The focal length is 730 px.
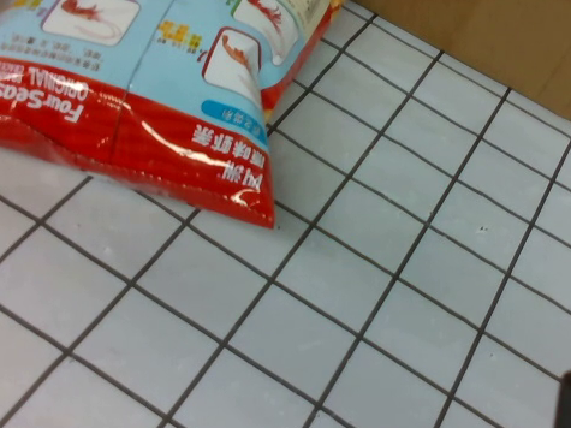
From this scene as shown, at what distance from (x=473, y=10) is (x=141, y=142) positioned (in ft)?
0.729

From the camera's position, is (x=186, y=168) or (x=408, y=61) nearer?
(x=186, y=168)

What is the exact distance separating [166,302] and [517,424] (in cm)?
16.3

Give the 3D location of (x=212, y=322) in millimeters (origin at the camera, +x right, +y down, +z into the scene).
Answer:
(-32, 47, 315)

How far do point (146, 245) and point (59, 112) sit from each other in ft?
0.222

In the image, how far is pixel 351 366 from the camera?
1.041ft

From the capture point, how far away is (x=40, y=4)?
32.3cm

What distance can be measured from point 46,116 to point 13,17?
4.9cm

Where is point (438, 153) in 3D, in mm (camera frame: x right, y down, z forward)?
(85, -34, 403)

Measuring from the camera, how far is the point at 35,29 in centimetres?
31.4

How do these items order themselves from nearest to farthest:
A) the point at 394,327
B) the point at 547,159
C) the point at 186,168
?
the point at 186,168, the point at 394,327, the point at 547,159

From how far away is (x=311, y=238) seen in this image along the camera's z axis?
1.154 feet

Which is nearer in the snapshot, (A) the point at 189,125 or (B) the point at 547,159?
(A) the point at 189,125

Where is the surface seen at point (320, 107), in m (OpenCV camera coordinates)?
(0.019, -0.059, 0.403)

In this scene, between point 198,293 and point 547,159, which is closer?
point 198,293

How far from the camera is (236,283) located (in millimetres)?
328

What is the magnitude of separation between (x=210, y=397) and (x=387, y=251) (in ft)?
0.378

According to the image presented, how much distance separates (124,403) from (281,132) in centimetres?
16.5

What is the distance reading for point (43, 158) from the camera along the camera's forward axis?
327mm

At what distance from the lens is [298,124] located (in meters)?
0.392

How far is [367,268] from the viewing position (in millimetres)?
348

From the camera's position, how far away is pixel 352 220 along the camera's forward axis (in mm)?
363

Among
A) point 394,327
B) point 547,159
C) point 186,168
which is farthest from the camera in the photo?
point 547,159
